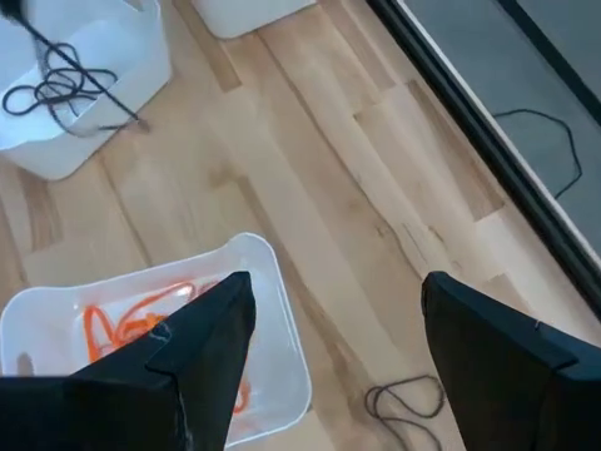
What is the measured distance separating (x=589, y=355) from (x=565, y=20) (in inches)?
79.74

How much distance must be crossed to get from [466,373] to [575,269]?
1.229 ft

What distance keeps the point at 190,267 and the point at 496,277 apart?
28.3 cm

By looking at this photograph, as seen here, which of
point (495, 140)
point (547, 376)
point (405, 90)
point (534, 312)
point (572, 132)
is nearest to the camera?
point (547, 376)

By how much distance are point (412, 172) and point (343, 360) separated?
199 mm

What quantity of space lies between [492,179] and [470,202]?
0.037 m

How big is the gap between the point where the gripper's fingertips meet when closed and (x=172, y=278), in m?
0.270

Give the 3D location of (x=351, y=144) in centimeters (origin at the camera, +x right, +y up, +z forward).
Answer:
(5.3, 8.5, 42.5)

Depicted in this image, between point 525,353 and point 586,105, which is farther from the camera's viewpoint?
point 586,105

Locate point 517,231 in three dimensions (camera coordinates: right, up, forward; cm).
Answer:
(21.7, -0.5, 40.2)

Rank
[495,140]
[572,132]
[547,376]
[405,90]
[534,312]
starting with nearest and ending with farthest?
1. [547,376]
2. [534,312]
3. [495,140]
4. [405,90]
5. [572,132]

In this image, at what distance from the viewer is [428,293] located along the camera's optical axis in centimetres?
10.1

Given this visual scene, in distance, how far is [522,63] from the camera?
1.519 m

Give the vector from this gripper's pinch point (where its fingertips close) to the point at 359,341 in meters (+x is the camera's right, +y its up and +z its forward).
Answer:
(0.041, -0.085, 0.255)

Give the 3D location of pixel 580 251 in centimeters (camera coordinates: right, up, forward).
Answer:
(26.8, -2.4, 38.2)

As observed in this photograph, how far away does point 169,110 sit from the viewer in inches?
16.92

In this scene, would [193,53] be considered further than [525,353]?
Yes

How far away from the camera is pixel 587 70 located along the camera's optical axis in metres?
1.525

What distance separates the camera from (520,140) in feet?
4.624

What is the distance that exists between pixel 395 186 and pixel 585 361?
1.181ft

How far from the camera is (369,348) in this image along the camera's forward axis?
1.188 ft

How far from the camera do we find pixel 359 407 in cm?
34.7

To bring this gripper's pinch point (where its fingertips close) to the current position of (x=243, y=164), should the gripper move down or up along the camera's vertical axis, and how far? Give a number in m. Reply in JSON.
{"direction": "up", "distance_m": 0.080}

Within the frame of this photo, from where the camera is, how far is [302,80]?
448mm

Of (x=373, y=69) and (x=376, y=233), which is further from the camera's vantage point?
(x=373, y=69)

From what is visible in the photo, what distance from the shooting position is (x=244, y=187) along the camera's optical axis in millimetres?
406

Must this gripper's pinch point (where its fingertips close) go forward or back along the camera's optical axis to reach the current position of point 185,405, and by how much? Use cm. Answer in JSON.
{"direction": "back", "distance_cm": 4.9}
